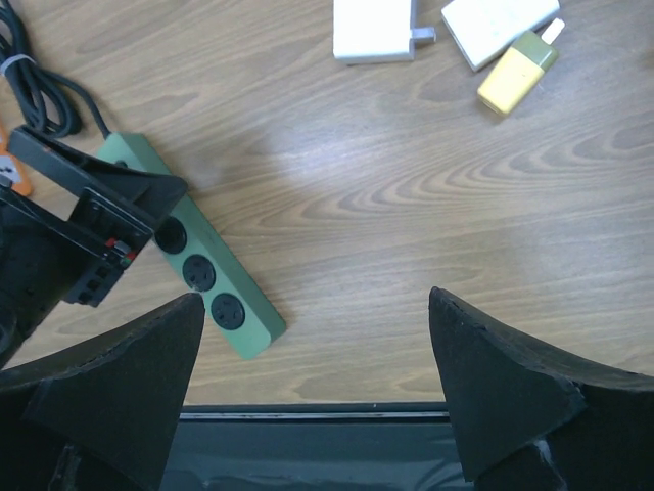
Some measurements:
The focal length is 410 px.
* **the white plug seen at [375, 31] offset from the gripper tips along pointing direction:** 21.6cm
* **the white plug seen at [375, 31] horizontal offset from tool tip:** 3.9cm right
